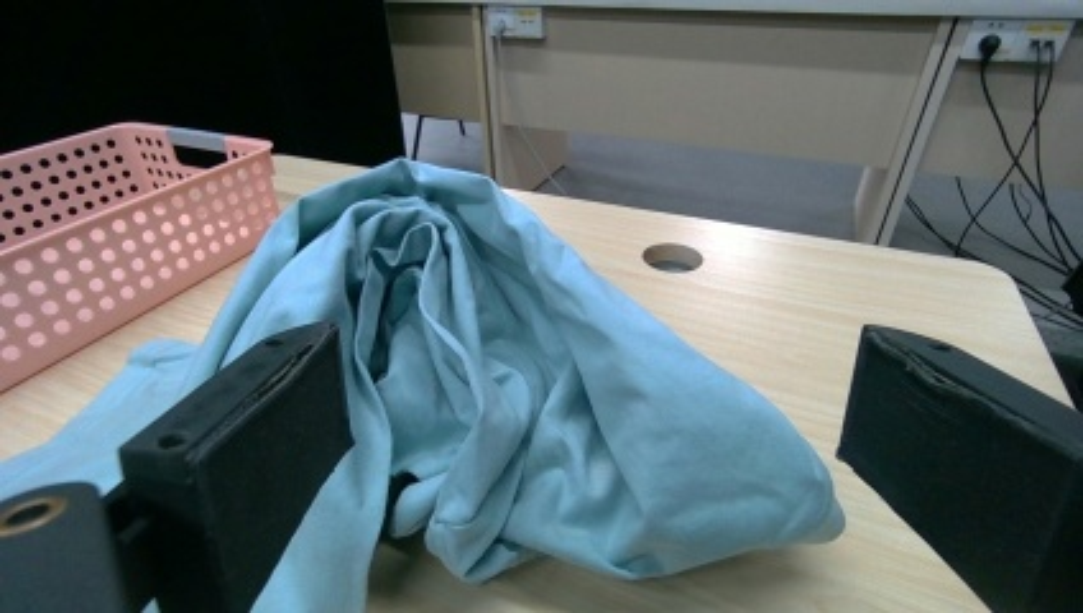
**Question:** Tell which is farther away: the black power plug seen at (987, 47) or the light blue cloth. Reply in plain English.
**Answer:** The black power plug is farther.

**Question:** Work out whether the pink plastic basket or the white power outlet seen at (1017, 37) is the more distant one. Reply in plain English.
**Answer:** That would be the white power outlet.

